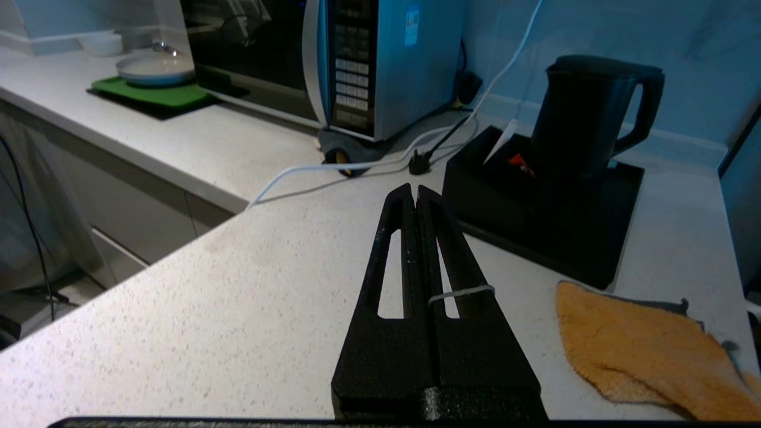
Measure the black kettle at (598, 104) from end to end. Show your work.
True span ~ 18.2 cm
Opposite edges: (585, 177), (607, 58)
Span in pixels = sqrt((607 - 585)**2 + (177 - 58)**2) = 121 px
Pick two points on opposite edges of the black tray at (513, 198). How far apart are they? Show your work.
True span ~ 26.6 cm
Opposite edges: (444, 179), (626, 230)
Span in pixels = sqrt((626 - 444)**2 + (230 - 179)**2) = 189 px
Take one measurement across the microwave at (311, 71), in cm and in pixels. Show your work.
True span ~ 57.3 cm
Opposite edges: (196, 71), (456, 71)
Span in pixels = 456 - 196 = 260 px
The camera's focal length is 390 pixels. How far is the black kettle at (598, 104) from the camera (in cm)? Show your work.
Depth = focal length * true span / span in pixels = 390 * 18.2 / 121 = 58.7 cm
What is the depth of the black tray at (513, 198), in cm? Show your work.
Depth = focal length * true span / span in pixels = 390 * 26.6 / 189 = 54.9 cm
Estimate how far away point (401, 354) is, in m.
0.07
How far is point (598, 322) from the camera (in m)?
0.39
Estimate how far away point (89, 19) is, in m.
1.30
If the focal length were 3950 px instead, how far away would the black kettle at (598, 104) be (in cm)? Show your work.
Depth = focal length * true span / span in pixels = 3950 * 18.2 / 121 = 594.1 cm
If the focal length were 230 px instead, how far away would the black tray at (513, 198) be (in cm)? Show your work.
Depth = focal length * true span / span in pixels = 230 * 26.6 / 189 = 32.4 cm
